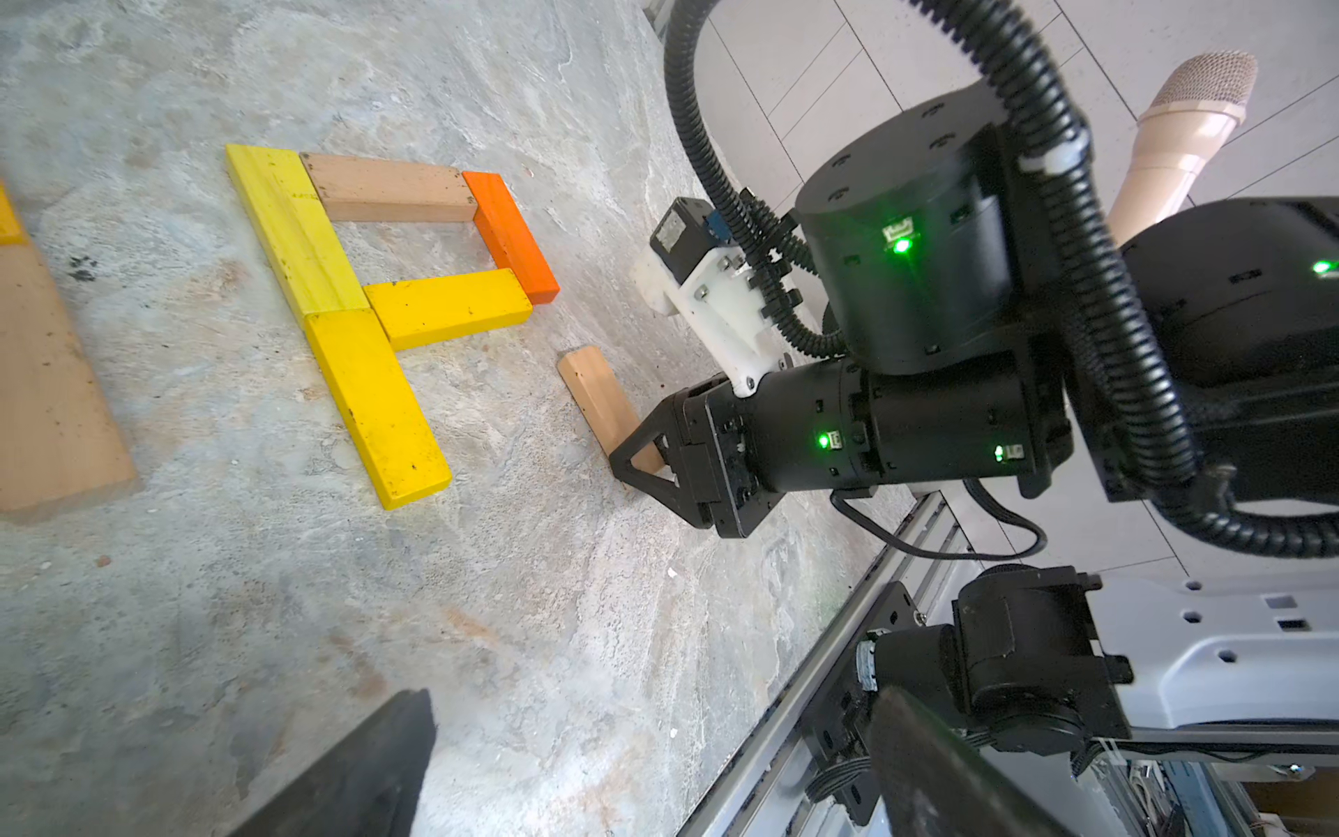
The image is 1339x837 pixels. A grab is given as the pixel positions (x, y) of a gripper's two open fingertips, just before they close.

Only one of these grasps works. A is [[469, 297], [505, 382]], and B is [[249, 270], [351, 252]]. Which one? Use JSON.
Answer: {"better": "B", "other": "finger_hits_object"}

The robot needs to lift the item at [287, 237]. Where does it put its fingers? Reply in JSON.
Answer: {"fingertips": [[418, 271], [457, 359]]}

